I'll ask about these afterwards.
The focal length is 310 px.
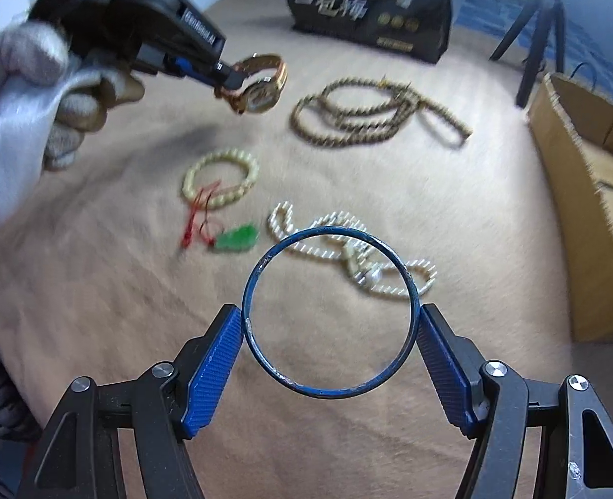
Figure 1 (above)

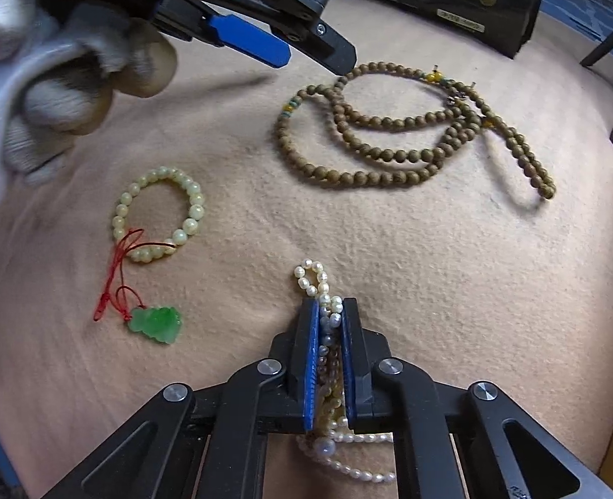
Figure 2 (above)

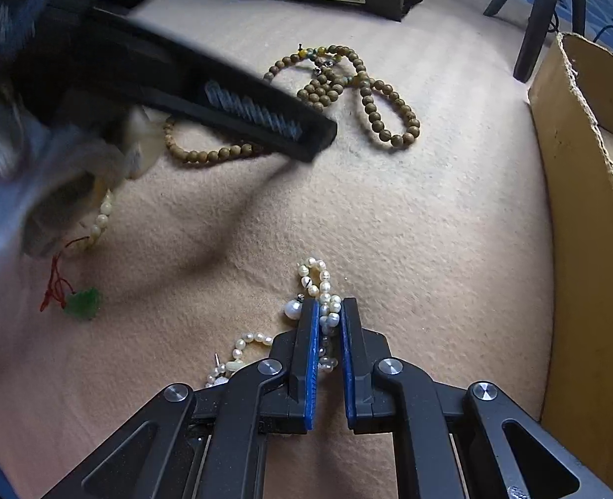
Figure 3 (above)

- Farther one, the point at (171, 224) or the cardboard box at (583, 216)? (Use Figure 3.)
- the point at (171, 224)
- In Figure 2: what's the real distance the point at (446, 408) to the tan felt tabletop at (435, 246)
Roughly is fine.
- about 8 centimetres
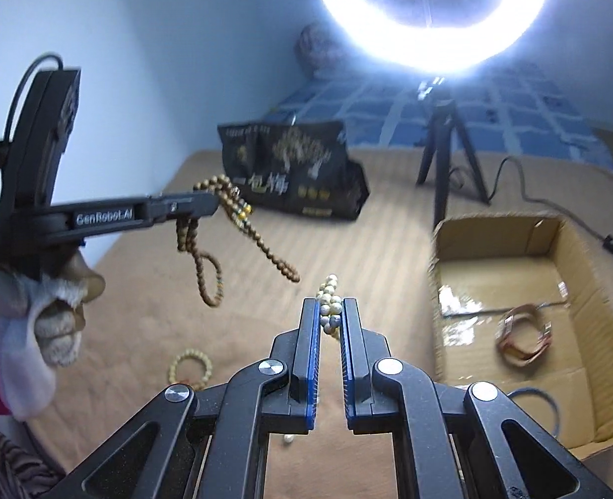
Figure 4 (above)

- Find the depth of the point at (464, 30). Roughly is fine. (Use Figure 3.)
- about 20 centimetres
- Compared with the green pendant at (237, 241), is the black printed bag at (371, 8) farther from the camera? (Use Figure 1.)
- yes
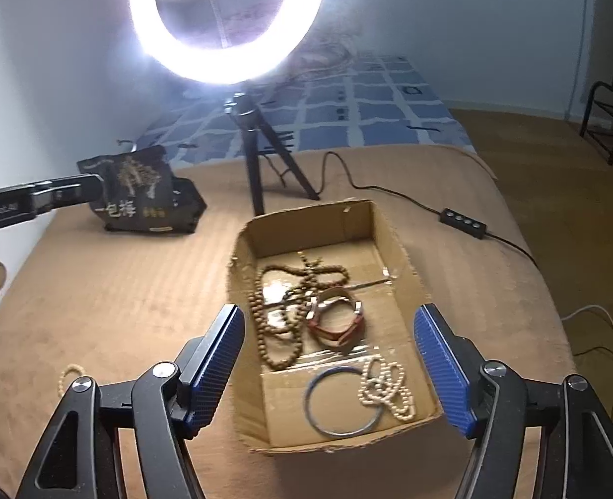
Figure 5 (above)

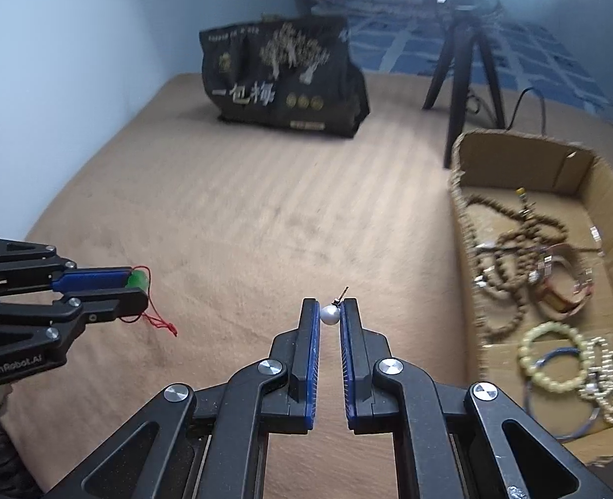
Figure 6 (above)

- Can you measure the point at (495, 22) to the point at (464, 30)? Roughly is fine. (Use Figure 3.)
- about 6 centimetres
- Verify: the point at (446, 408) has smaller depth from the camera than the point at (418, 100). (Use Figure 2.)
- yes
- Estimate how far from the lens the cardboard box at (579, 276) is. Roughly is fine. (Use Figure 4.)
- about 22 centimetres
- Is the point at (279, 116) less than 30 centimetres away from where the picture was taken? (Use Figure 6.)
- no
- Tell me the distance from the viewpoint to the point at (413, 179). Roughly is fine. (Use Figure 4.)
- about 47 centimetres
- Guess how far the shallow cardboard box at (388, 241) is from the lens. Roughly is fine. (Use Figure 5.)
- about 33 centimetres
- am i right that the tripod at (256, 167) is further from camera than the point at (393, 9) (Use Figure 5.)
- no
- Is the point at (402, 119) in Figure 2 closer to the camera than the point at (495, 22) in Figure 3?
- yes
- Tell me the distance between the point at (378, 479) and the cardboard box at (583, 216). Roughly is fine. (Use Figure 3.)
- about 13 centimetres
